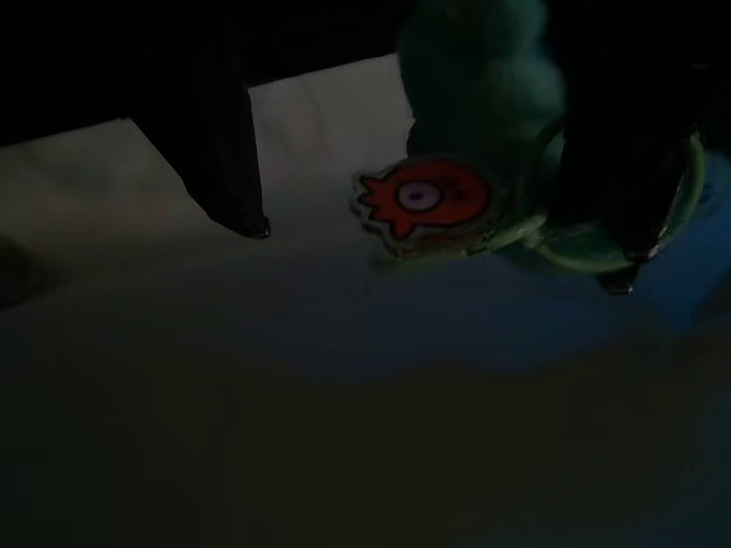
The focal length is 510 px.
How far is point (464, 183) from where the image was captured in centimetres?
10.2

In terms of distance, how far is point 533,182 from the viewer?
0.099m

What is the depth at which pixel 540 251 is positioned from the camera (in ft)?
0.342

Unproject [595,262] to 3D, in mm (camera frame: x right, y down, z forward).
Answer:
(48, -2, 106)

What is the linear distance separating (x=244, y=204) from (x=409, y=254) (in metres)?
0.033

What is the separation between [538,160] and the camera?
10.2cm

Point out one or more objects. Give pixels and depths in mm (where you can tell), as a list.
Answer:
- small red charm (422, 196): 102 mm
- pale green ring (594, 237)

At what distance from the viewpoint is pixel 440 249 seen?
0.097 meters

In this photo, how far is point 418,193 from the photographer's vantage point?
102 mm

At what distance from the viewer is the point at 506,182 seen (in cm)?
10.0

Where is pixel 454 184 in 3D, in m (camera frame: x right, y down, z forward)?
(0.018, -0.018, 0.102)

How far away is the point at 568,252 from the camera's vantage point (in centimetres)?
10.5
